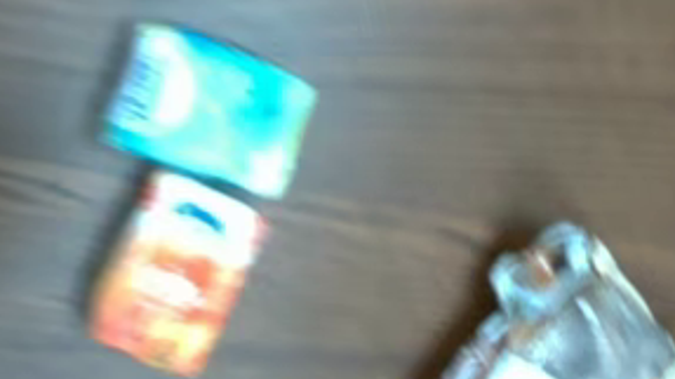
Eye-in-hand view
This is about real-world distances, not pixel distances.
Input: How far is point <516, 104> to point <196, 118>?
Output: They're about 17.6 cm apart.
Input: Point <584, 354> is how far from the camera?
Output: Around 39.6 cm.
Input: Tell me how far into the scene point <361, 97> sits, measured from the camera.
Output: I'd say 36.4 cm.
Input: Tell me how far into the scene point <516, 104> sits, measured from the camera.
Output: That's 39.8 cm.
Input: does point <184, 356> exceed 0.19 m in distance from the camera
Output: Yep.
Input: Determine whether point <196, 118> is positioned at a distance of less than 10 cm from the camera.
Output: Nope.
